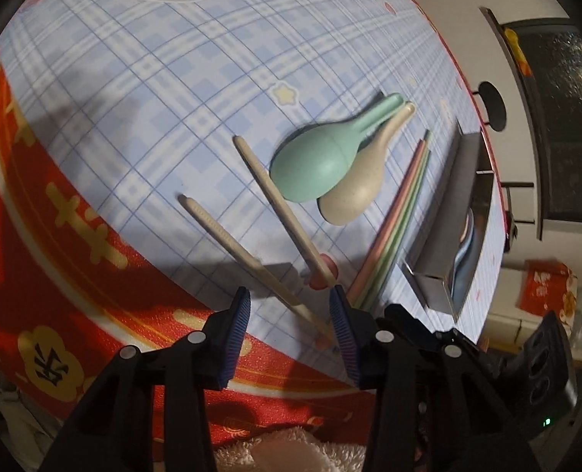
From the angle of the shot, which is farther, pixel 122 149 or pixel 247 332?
pixel 247 332

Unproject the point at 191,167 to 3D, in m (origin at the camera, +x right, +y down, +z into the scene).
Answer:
(-0.050, -0.035, 0.108)

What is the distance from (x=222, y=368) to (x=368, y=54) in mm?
260

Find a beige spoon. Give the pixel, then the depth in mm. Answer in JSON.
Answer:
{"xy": [351, 196], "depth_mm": 144}

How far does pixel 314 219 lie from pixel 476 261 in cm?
24.5

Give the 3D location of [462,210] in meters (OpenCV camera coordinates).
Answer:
(0.185, -0.027, 0.205)

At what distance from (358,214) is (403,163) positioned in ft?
0.291

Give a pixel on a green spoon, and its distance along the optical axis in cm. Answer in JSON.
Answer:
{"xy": [317, 169], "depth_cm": 12.7}

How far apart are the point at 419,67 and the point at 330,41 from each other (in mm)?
169

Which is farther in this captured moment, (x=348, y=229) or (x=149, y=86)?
(x=348, y=229)

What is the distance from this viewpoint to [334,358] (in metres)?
0.168

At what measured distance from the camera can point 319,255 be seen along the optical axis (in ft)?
0.496

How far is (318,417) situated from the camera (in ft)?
0.551

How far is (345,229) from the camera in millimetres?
162

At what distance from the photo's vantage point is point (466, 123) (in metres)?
0.311

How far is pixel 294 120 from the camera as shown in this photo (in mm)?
135

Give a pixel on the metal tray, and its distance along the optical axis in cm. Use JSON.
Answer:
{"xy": [436, 234], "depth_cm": 21.6}

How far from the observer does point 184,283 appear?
0.363ft

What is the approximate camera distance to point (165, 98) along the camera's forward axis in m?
0.096

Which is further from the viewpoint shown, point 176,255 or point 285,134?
point 285,134
